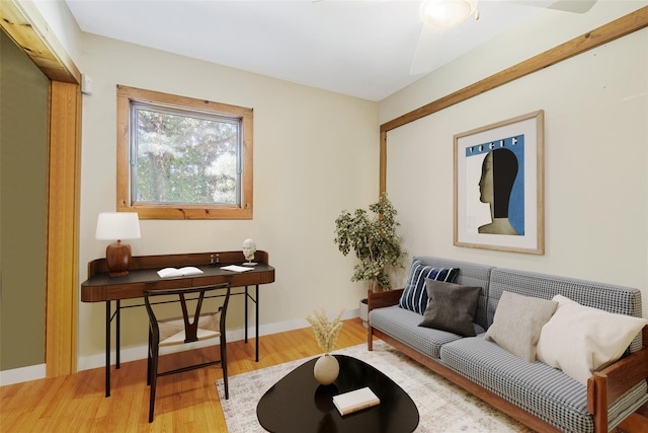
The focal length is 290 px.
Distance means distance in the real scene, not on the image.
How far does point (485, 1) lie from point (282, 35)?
5.41ft

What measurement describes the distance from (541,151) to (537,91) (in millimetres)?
500

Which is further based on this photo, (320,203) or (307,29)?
(320,203)

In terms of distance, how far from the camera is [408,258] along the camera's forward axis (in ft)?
11.8

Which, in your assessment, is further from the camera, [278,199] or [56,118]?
[278,199]

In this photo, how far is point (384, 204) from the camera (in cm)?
358

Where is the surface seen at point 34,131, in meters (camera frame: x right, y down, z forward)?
(-2.36, -0.69, 2.37)

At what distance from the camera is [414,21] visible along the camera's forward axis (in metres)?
2.41

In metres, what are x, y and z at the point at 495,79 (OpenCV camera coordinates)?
(1.55, -1.24, 2.63)

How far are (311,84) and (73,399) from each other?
3.71 meters

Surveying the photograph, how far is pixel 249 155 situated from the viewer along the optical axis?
3.24m

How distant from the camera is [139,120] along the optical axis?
112 inches

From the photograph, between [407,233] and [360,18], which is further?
[407,233]

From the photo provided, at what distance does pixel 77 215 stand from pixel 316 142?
8.26 feet

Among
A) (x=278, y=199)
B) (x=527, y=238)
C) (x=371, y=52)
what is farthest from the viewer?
(x=278, y=199)

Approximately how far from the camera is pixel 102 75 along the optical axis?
264 centimetres

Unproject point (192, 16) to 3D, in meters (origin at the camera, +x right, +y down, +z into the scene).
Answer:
(-1.08, -1.64, 2.39)

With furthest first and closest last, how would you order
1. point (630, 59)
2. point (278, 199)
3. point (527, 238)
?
point (278, 199)
point (527, 238)
point (630, 59)

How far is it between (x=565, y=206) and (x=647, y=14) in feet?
4.06

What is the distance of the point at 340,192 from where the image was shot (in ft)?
12.6

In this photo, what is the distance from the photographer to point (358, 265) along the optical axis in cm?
365

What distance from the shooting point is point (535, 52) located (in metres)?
2.36

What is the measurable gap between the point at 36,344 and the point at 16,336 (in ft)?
0.49
